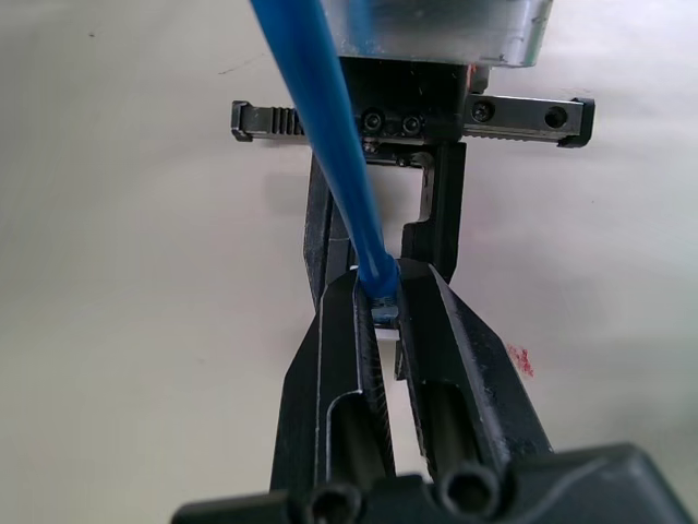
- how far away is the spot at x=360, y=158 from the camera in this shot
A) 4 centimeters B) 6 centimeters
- B
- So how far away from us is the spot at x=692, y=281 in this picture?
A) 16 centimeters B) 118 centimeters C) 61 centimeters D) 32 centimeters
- A
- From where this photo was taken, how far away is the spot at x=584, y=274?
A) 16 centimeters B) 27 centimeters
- A
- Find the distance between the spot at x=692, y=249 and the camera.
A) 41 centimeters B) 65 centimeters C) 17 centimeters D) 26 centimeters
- C
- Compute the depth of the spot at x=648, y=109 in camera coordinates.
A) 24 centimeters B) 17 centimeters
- B
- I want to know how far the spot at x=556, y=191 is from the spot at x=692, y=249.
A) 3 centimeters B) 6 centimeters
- B
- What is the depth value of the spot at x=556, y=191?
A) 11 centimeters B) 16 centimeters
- B
